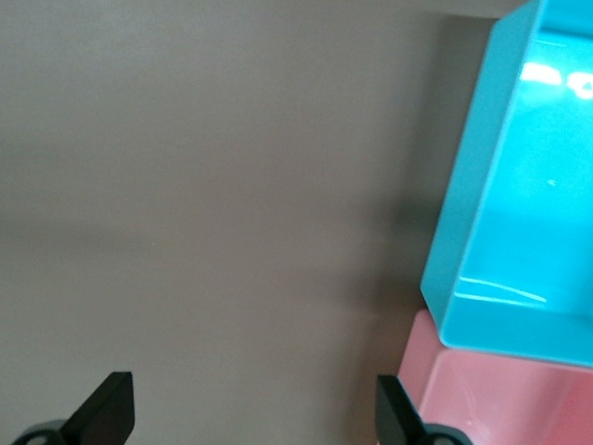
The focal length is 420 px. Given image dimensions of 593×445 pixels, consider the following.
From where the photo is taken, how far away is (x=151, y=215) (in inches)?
18.19

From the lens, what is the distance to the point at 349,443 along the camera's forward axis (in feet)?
1.83

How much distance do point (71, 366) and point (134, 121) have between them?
327 millimetres

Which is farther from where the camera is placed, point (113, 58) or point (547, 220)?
point (547, 220)

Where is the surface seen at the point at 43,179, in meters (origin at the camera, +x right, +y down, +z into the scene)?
(-0.280, -0.047, 0.448)

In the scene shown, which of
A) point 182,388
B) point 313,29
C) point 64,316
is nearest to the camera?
point 313,29

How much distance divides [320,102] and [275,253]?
0.568 feet

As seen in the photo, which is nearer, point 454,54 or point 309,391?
point 454,54

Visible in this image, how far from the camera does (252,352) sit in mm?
515

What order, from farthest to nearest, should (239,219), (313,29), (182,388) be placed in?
(182,388)
(239,219)
(313,29)

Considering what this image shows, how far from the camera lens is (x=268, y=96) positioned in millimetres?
429

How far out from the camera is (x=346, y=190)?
1.504ft

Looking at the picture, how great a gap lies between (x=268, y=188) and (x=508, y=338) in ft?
0.97

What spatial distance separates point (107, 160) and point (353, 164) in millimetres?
267

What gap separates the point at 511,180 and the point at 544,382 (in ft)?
0.90

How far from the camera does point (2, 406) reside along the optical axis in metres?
0.53

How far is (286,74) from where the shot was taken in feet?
1.39

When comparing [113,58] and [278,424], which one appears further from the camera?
[278,424]

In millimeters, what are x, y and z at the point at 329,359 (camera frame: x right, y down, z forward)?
(42, 173, 519)

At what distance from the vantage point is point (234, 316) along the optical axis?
500 millimetres

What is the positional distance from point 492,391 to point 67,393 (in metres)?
0.56

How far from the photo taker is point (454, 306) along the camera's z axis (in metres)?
0.47

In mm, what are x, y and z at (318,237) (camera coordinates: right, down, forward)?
(25, 17, 473)
